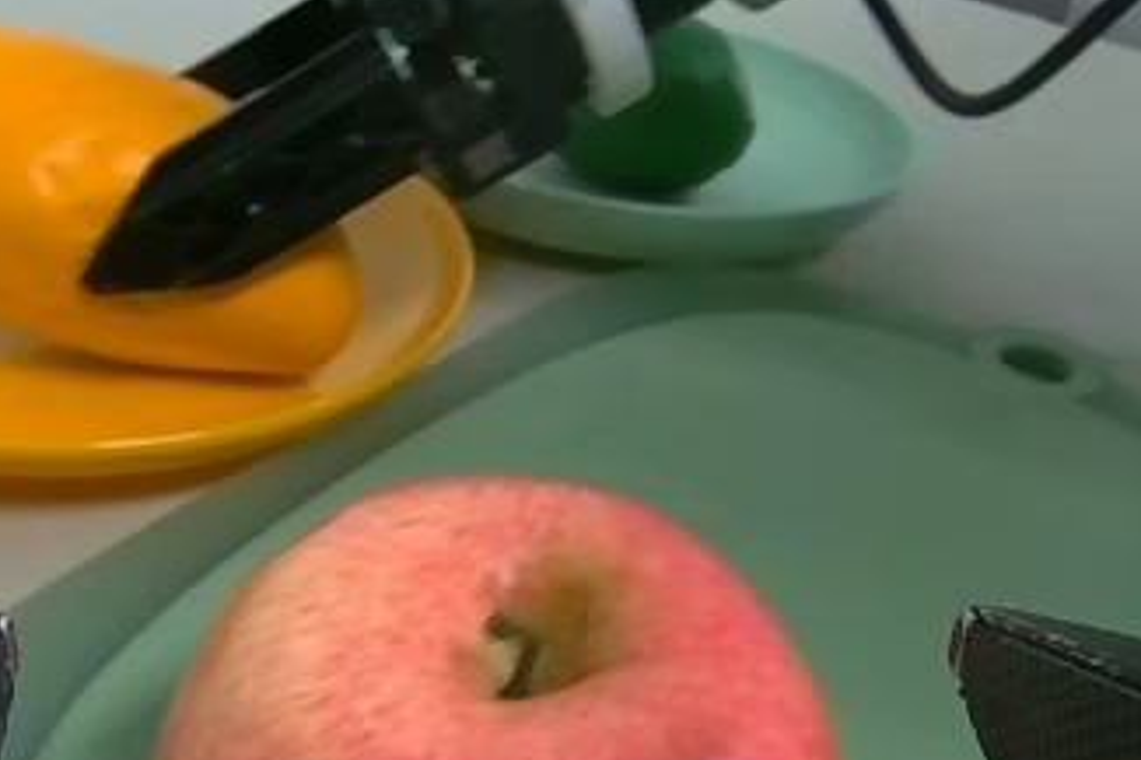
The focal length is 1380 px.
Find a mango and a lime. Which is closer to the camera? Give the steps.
Mango: pixel (33, 183), depth ≈ 26.7 cm
Lime: pixel (670, 117), depth ≈ 36.7 cm
Depths: 26.7 < 36.7
Closer: mango
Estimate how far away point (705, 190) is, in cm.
39.5
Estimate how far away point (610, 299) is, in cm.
34.9
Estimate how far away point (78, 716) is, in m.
0.21
